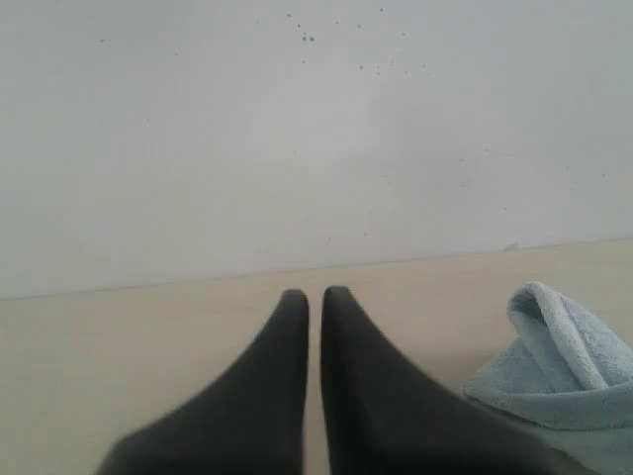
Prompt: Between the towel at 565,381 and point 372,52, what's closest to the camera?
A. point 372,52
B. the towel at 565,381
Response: B. the towel at 565,381

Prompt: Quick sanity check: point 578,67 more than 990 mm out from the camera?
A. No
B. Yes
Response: A. No

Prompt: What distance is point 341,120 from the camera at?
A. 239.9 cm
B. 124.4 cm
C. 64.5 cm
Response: C. 64.5 cm

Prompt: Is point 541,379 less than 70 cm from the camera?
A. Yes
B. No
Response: A. Yes

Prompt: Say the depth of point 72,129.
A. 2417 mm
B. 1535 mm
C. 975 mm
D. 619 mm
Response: D. 619 mm

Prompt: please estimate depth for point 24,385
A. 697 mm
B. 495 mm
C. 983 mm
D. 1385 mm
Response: B. 495 mm

